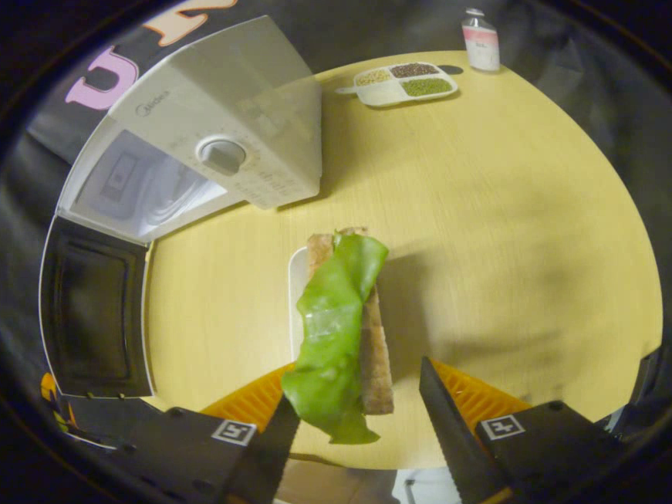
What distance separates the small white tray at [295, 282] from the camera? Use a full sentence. Looking through the camera, the small white tray at [295, 282] is about 225 mm away.
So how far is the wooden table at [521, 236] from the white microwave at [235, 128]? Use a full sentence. The wooden table at [521, 236] and the white microwave at [235, 128] are 268 mm apart.
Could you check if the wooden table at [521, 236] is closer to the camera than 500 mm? Yes
